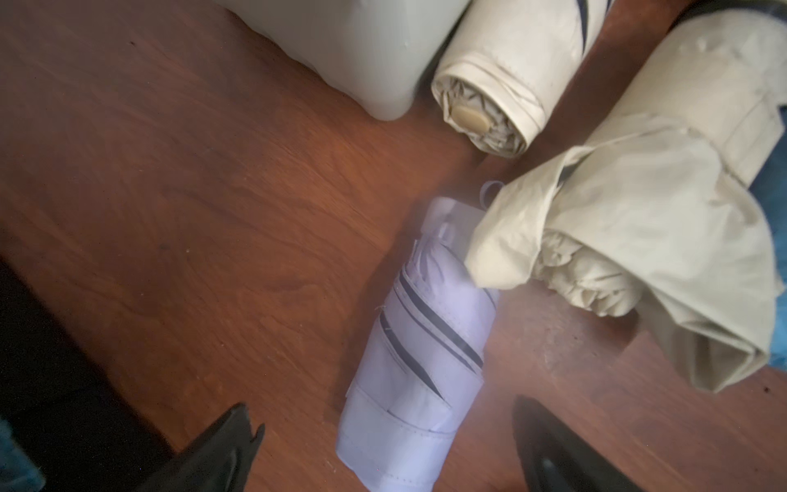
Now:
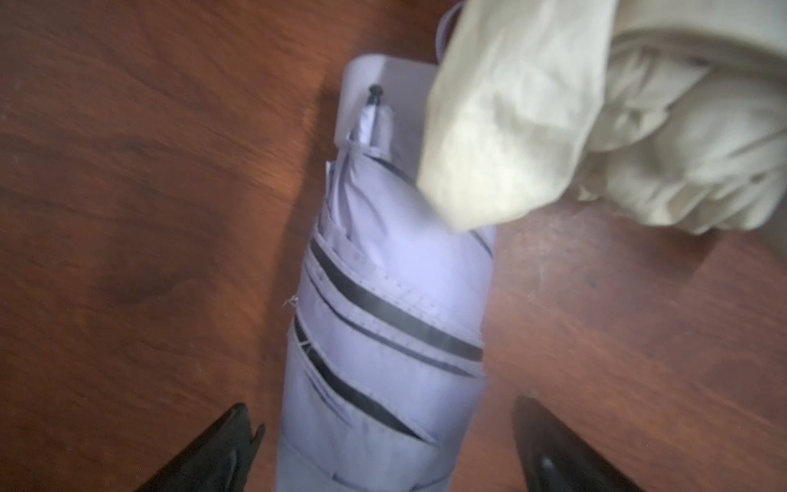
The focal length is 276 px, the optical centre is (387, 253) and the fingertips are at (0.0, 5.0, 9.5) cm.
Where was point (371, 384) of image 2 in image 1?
[421, 357]
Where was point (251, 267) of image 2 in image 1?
[351, 285]
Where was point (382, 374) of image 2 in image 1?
[428, 353]
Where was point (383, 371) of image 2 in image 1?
[429, 351]
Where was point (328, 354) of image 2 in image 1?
[400, 336]
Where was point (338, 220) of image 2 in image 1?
[418, 270]
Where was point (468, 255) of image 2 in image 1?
[482, 302]
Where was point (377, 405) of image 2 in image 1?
[422, 369]
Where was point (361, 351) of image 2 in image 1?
[419, 338]
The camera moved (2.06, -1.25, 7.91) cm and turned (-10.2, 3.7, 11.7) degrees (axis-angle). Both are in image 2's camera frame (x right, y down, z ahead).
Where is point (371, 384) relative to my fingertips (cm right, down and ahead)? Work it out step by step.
Same point in image 1: (421, 357)
Lens distortion: small
With the camera's turn undone = (421, 357) rotated by (10.2, -3.7, -11.7) degrees = (416, 297)
Shift in y = 297 − 384 = -87 px
Pixels from centre = 297 − 253 = 44 px
Depth = (focal length × move down − pixels from centre × move ahead) ÷ shift = (276 × (-1.25) − 44 × 7.91) ÷ (-87) = (-345 − 348.04) ÷ (-87) = -693.04 ÷ (-87) = 8.0 cm
Right of the camera ≈ -0.4 cm
Down from the camera ≈ 3.5 cm
Offset = (right, down, depth) − fingertips = (-0.4, 3.5, 8.0) − (0.0, 5.0, 9.5) = (-0.4, -1.5, -1.5) cm
Between the fingers? no
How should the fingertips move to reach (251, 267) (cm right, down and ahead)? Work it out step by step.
Same point in image 1: (351, 285)
Lens distortion: small
With the camera's turn undone = (351, 285) rotated by (10.2, -3.7, -11.7) degrees = (335, 245)
Shift in x = 335 − 251 = 84 px
Pixels from centre = 335 − 387 = -52 px
Depth = (focal length × move right − pixels from centre × move ahead) ÷ shift = (276 × 2.06 − (-52) × 7.91) ÷ 84 = (568.56 − (-411.32)) ÷ 84 = 979.88 ÷ 84 = 11.7 cm
Right of the camera = (x − centre x) × depth ÷ focal length = (251 − 387) × 11.7 ÷ 276 = -5.8 cm
Down from the camera = (y − centre y) × depth ÷ focal length = (267 − 253) × 11.7 ÷ 276 = 0.6 cm
Offset = (right, down, depth) − fingertips = (-5.8, 0.6, 11.7) − (0.0, 5.0, 9.5) = (-5.8, -4.4, 2.2) cm
Between the fingers? no
